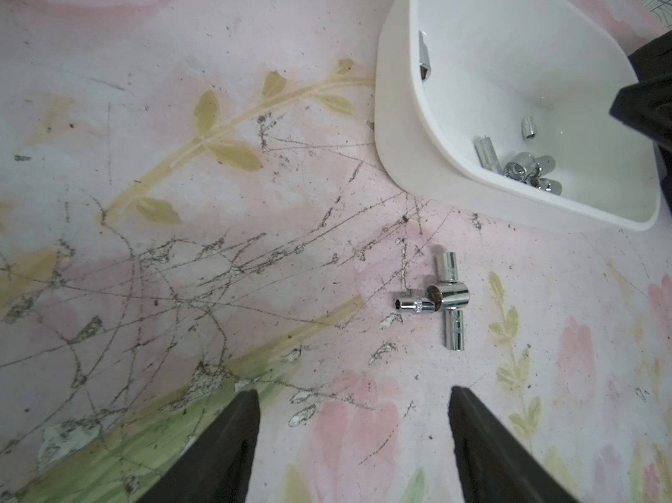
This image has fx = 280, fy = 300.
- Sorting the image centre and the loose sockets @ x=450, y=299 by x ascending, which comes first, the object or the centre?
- The centre
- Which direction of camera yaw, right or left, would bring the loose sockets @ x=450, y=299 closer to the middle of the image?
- Right
